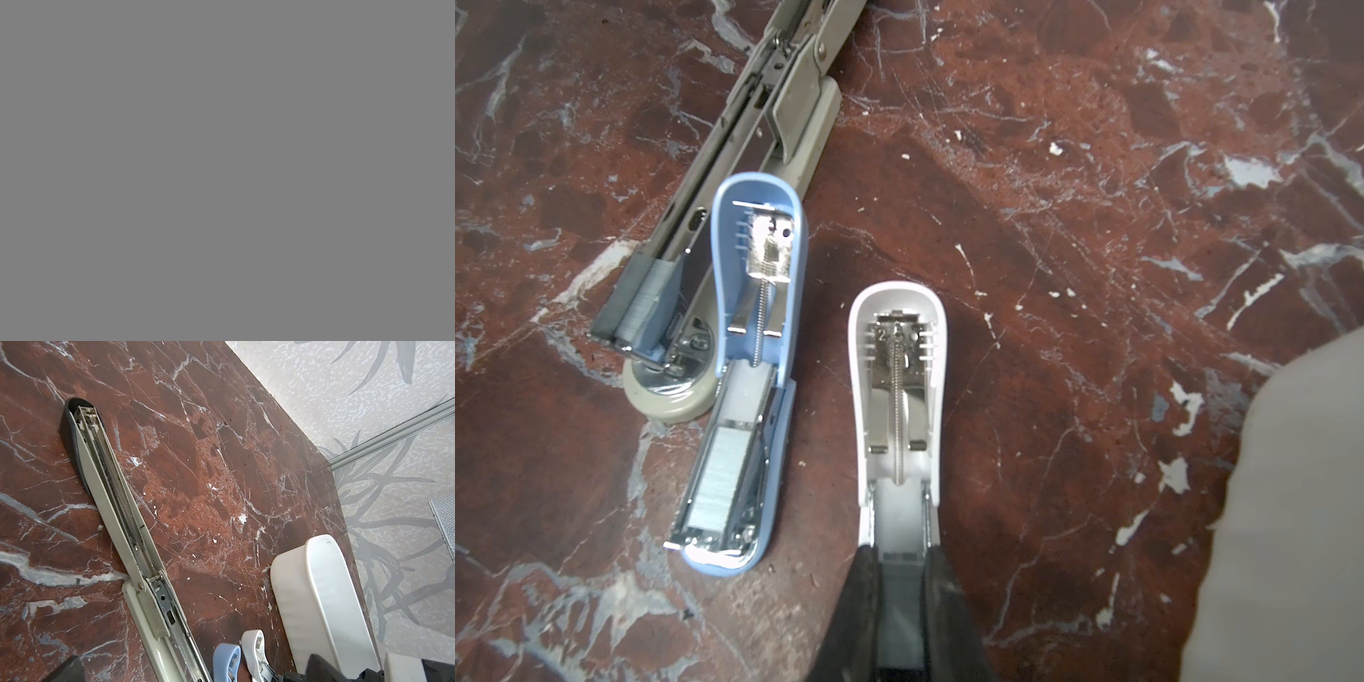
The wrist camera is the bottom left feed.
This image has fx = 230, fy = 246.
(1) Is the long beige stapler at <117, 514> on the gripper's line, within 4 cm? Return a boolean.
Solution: false
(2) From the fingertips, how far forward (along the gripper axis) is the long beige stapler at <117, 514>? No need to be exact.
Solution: about 4 in
